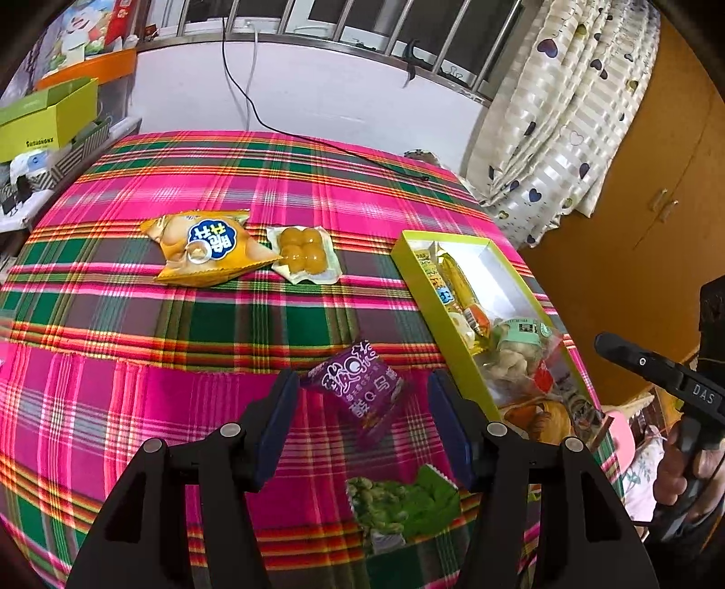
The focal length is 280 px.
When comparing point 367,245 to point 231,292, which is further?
point 367,245

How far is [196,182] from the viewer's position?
0.294m

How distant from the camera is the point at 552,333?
0.232m

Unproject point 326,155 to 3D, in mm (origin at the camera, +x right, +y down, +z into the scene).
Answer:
(-59, -265, 443)

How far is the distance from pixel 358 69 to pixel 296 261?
635 mm

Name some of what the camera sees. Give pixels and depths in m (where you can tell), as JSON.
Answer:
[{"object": "black cable", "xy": [316, 144]}, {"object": "green pea packet", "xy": [398, 503], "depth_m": 0.117}, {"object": "yellow puffed packet", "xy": [203, 244], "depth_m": 0.178}, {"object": "box", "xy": [443, 239], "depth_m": 0.310}, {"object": "purple packet", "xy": [362, 394], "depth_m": 0.163}]

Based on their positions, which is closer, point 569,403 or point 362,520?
point 362,520

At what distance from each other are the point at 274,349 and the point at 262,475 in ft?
0.449

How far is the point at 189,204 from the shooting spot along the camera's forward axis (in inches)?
10.41

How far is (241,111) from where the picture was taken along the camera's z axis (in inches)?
21.88

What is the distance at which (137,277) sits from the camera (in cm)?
18.9

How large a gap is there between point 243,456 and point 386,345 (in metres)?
0.171

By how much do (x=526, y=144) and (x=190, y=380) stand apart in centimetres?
93.2

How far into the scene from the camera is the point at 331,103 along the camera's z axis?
1.940 ft

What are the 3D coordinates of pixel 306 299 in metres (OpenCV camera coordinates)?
(-0.045, -0.004, 0.233)

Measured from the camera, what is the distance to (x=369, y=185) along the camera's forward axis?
40.7 cm

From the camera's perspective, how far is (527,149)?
63.0cm
